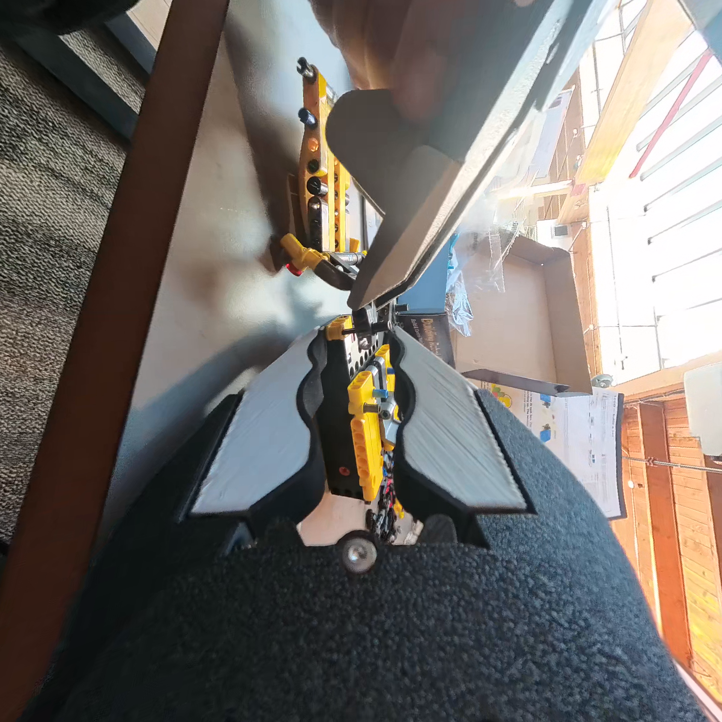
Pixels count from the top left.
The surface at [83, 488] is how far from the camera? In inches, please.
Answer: 2.9in.
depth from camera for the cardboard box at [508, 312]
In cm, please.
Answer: About 61.3cm from the camera.
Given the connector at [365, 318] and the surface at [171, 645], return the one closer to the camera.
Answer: I'd say the surface at [171, 645].
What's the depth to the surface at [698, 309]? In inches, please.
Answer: 163.4in.
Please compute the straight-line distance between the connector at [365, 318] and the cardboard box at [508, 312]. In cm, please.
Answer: 56.8cm or so.
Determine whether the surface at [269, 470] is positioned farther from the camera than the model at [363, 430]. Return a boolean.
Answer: false
